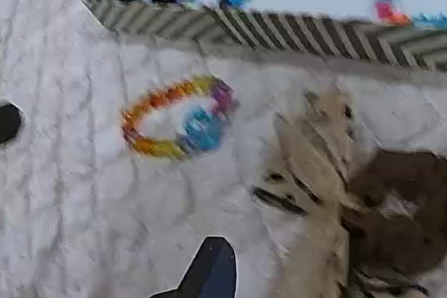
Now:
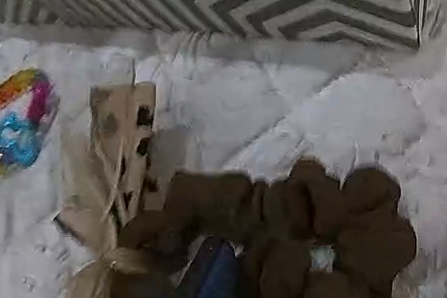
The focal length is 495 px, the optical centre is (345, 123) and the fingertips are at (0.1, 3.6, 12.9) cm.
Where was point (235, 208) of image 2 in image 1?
[428, 172]
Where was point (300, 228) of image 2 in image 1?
out of view
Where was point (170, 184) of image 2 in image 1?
[371, 157]
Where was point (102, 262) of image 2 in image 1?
[334, 204]
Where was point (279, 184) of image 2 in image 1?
out of view
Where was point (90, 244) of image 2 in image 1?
[319, 193]
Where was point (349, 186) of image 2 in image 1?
out of view
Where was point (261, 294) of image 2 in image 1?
out of view
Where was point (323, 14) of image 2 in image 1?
out of view
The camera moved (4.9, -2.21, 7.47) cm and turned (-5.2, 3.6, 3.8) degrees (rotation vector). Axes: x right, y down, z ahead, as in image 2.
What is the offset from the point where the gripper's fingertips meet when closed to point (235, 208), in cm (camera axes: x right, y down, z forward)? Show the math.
Same point in image 1: (428, 172)
Lens distortion: small
Corrected for the turn = (428, 172) rotated by (5.2, -3.6, -3.8) degrees = (398, 122)
Disparity in x = 398 - 235 = 163 px
Pixels from centre = 398 - 345 = 53 px
Depth = (focal length · move right - pixels from centre · move ahead) / disparity = (495 · 4.9 - 53 · 7.47) / 163 = (2425.5 - 395.91) / 163 = 2029.59 / 163 = 12.5 cm
Right of the camera = (x - centre x) · depth / focal length = (235 - 345) · 12.5 / 495 = -2.8 cm
Down from the camera = (y - centre y) · depth / focal length = (208 - 123) · 12.5 / 495 = 2.1 cm
From the fingertips = (right, down, depth) - fingertips = (-2.8, 2.1, 12.5) - (0.1, 3.6, 12.9) = (-2.9, -1.5, -0.4) cm
Would closing now pinch that exact spot? maybe
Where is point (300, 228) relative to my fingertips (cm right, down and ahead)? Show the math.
Same point in image 1: out of view, so can't triangulate
Depth ≈ 11.9 cm
Right of the camera = (x - centre x) · depth / focal length = (300 - 345) · 11.9 / 495 = -1.1 cm
Down from the camera = (y - centre y) · depth / focal length = (228 - 123) · 11.9 / 495 = 2.5 cm
From the fingertips = (right, down, depth) - fingertips = (-1.1, 2.5, 11.9) - (0.1, 3.6, 12.9) = (-1.2, -1.1, -1.0) cm
Would closing now pinch that exact spot? maybe
